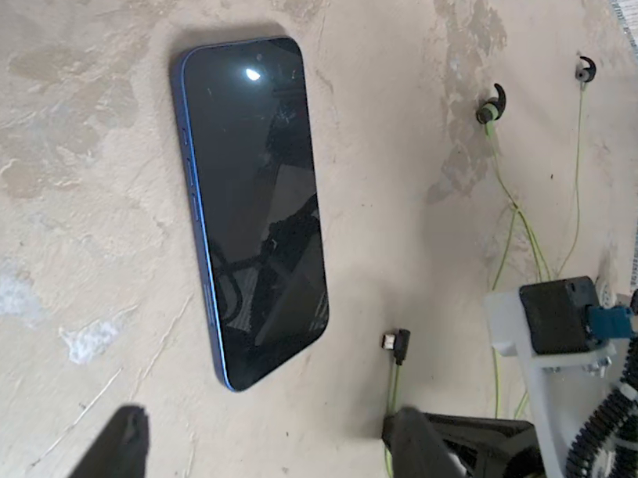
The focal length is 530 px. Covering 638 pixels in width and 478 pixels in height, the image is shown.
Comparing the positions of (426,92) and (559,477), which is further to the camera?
(426,92)

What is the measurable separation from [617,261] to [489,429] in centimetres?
46.6

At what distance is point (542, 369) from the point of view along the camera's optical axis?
0.899 feet

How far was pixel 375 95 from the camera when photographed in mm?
304

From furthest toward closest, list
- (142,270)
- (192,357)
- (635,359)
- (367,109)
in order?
(367,109) → (635,359) → (192,357) → (142,270)

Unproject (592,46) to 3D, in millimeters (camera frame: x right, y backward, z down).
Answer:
(300, -573, -201)

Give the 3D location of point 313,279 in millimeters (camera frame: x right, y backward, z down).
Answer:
(-4, -273, 17)

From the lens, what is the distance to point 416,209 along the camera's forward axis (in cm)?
34.9

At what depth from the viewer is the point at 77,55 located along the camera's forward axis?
0.17 meters

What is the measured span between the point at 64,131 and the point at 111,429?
0.12 m

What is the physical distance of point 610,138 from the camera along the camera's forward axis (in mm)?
640

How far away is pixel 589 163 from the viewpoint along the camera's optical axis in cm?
59.6

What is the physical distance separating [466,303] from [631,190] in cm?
44.2

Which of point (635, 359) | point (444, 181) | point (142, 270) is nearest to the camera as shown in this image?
point (142, 270)

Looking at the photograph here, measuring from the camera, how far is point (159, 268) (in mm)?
213

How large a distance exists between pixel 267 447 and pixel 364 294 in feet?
0.30

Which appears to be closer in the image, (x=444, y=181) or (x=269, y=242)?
(x=269, y=242)

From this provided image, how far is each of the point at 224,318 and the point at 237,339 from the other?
1.3 cm

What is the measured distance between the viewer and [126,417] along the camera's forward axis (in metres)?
0.09

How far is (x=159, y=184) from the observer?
20.8cm

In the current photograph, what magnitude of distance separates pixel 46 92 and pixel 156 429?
0.432 feet

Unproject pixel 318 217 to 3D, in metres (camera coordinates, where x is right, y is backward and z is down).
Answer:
(-0.002, -0.270, -0.012)

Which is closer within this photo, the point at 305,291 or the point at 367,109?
the point at 305,291
